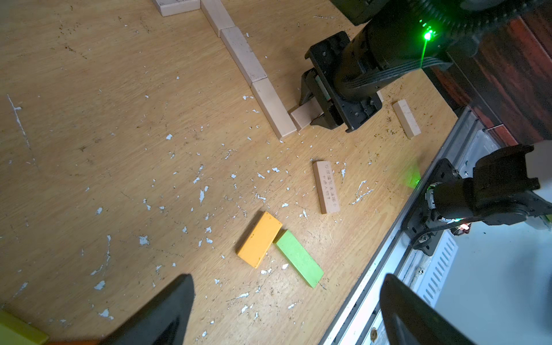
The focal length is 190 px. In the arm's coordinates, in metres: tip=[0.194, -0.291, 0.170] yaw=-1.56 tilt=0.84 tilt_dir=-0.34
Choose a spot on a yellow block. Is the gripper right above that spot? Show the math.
Yellow block: pixel (251, 252)
Going straight down, the gripper lands at: (238, 258)
Offset right in the image ≈ 0.016 m
Offset up in the image ≈ 0.006 m
Image right, in the arm's axes = (cos(yaw), sin(yaw)) = (cos(-1.56), sin(-1.56)) = (0.011, -1.000)
Image up, in the arm's axes = (-sin(yaw), cos(yaw)) = (1.000, 0.011)
Move = offset right * image right + offset up * image up = 0.016 * (0.011, -1.000) + 0.006 * (1.000, 0.011) = (0.006, -0.016) m
New position = tip + move = (0.194, -0.291) + (0.006, -0.016) = (0.200, -0.307) m
Distance to move = sqrt(0.006^2 + (-0.016)^2) = 0.017 m
Lined up (within 0.02 m)? 0.017 < 0.02, so yes
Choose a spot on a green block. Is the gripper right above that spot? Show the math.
Green block: pixel (288, 245)
Going straight down, the gripper lands at: (238, 258)
Offset right in the image ≈ 0.064 m
Offset up in the image ≈ 0.013 m
Image right, in the arm's axes = (cos(yaw), sin(yaw)) = (cos(-1.56), sin(-1.56)) = (0.011, -1.000)
Image up, in the arm's axes = (-sin(yaw), cos(yaw)) = (1.000, 0.011)
Move = offset right * image right + offset up * image up = 0.064 * (0.011, -1.000) + 0.013 * (1.000, 0.011) = (0.014, -0.064) m
New position = tip + move = (0.194, -0.291) + (0.014, -0.064) = (0.208, -0.355) m
Distance to move = sqrt(0.014^2 + (-0.064)^2) = 0.066 m
Lined up (within 0.02 m)? 0.066 >= 0.02, so no
